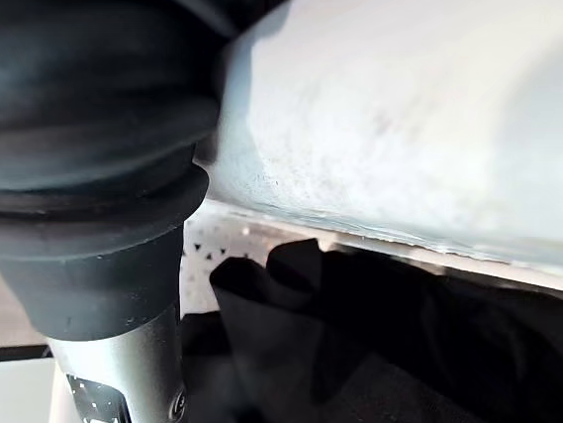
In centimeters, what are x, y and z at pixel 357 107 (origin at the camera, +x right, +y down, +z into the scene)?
(1.1, -1.5, 4.6)

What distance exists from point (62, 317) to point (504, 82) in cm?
8.6

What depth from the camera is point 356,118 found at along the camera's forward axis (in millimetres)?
47

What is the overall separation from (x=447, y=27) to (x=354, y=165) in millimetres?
20

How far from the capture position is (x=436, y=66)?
0.040m

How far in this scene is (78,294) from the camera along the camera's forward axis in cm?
5.9

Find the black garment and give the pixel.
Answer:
(377, 380)

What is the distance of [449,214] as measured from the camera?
0.047m

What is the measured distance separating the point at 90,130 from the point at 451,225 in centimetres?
5.6

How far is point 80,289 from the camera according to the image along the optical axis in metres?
0.059

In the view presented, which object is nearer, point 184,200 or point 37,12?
point 37,12

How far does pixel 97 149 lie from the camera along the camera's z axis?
4.4 cm

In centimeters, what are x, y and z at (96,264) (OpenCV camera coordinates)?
(-3.6, 1.0, 5.7)

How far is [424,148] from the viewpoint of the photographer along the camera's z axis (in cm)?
4.3

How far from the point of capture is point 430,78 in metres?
0.041

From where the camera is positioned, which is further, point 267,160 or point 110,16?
point 267,160
